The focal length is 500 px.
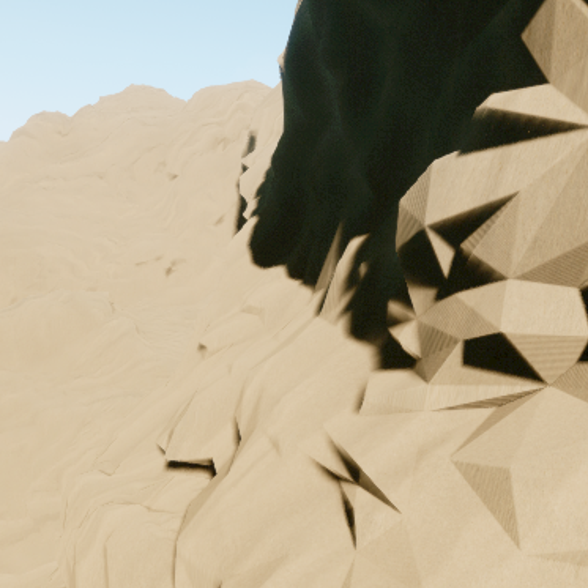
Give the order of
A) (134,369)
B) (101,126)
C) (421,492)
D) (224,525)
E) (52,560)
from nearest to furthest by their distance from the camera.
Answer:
(421,492) < (224,525) < (52,560) < (134,369) < (101,126)

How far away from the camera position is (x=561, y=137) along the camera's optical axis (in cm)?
410

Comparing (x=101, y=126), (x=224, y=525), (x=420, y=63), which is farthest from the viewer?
(x=101, y=126)

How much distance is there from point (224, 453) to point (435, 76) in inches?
236

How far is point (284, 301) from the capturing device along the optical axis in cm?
1032

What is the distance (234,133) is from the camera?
36.1 metres

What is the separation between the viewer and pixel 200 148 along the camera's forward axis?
3584 cm

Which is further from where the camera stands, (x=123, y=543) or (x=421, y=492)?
(x=123, y=543)

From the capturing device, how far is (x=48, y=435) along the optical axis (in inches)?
835

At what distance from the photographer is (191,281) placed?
1347 inches

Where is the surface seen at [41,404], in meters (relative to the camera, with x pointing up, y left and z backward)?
(-5.04, 11.58, -21.87)

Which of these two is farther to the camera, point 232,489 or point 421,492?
point 232,489

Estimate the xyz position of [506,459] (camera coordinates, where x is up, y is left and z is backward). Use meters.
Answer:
(-1.34, -1.70, -4.43)

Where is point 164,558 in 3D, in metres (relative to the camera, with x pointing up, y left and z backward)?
(-3.58, 1.78, -6.75)

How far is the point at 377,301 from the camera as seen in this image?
667cm

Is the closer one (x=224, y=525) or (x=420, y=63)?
(x=224, y=525)

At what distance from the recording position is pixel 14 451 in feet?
69.0

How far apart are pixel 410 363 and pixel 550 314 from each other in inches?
70.4

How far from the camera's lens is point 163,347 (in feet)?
81.7

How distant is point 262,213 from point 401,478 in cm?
877

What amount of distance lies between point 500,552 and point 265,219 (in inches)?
369

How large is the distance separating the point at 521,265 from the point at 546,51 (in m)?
1.69

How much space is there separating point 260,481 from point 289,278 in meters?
5.47
